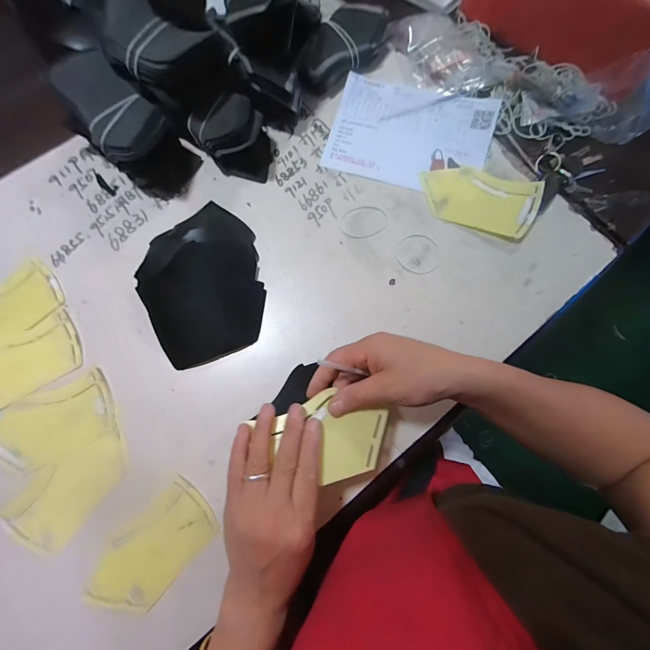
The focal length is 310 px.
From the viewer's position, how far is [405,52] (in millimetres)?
451

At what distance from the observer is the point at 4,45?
467 mm

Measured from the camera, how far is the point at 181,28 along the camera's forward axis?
0.357 m

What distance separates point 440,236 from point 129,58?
16.00 inches

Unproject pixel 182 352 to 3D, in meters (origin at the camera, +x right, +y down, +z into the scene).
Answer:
(-0.164, 0.032, 0.361)

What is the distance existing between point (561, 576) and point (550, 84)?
550 mm

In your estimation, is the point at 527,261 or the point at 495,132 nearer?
the point at 527,261

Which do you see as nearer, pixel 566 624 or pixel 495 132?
pixel 566 624

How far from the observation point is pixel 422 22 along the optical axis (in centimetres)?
46.0

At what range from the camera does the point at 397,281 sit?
0.380 meters

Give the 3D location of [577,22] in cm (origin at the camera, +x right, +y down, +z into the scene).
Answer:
(32.1, -38.4, 39.9)

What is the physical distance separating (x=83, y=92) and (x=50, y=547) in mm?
496

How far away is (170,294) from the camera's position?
35.8 cm

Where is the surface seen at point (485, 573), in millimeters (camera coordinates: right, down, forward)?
(97, 151, 191)

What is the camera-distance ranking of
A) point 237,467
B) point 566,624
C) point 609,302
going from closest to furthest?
point 566,624
point 237,467
point 609,302

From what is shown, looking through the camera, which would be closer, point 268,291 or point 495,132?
point 268,291

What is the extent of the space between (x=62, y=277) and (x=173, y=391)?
0.199 meters

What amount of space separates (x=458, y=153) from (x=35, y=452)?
614 millimetres

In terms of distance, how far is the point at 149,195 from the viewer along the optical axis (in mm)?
404

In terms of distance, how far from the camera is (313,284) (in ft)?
1.256

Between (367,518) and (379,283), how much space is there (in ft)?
0.827

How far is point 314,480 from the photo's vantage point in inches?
10.14

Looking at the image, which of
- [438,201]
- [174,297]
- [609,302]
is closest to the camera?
[174,297]
